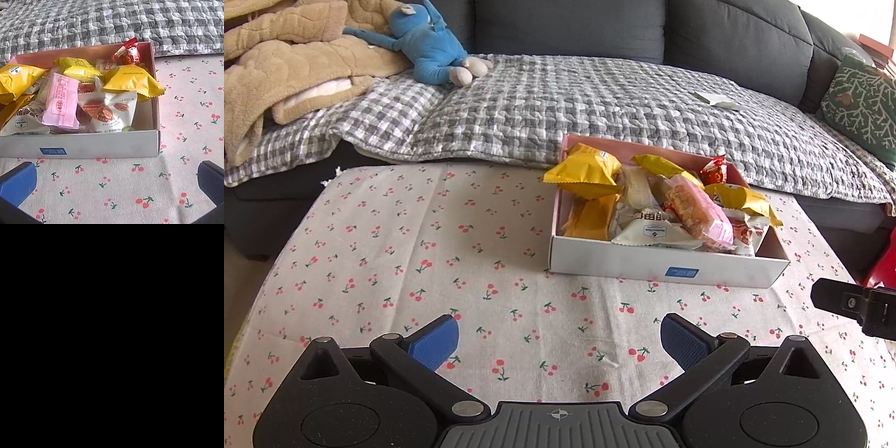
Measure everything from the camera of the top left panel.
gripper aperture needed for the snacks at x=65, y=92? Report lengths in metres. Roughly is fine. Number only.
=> 0.03
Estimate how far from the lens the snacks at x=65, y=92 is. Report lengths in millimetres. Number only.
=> 281
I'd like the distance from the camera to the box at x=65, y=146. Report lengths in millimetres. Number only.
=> 281
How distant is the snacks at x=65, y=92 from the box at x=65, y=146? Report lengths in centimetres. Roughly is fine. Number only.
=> 6
